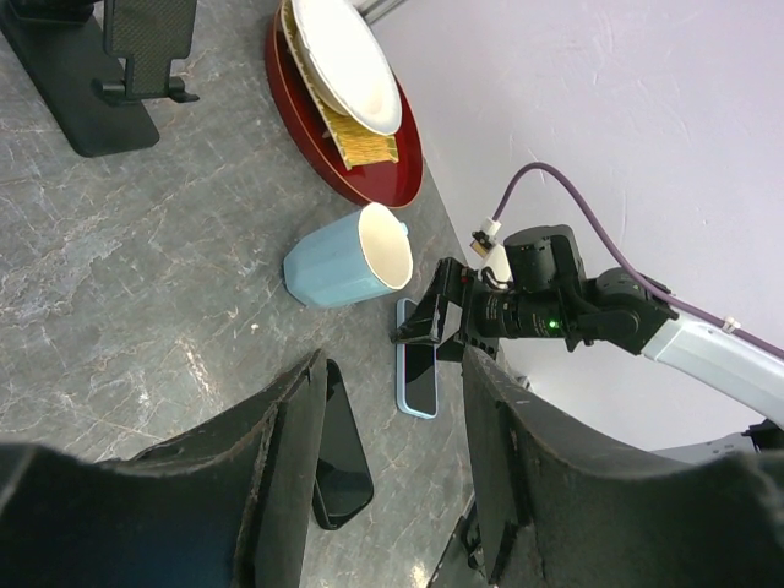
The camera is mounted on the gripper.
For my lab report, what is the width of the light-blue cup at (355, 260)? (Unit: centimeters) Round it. 8 cm
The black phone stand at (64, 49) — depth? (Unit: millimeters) 345 mm
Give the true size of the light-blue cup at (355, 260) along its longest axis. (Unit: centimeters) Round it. 13 cm
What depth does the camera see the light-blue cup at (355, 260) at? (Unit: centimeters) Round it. 41 cm
